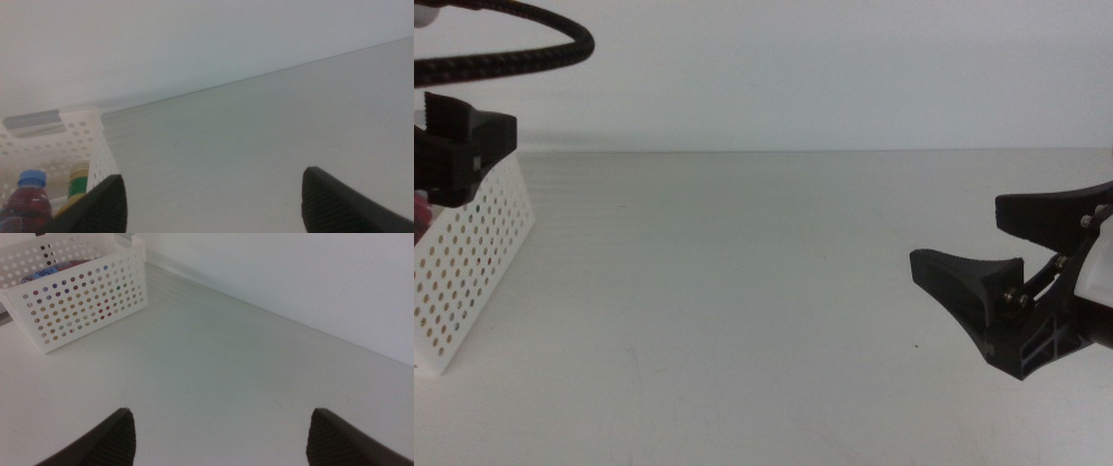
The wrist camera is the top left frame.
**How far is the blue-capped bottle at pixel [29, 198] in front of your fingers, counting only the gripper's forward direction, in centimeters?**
19.9 centimeters

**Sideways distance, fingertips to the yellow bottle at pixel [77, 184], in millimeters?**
left by 193 millimeters

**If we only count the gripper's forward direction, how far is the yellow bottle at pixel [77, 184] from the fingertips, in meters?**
0.267 meters

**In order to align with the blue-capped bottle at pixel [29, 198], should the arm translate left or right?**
left

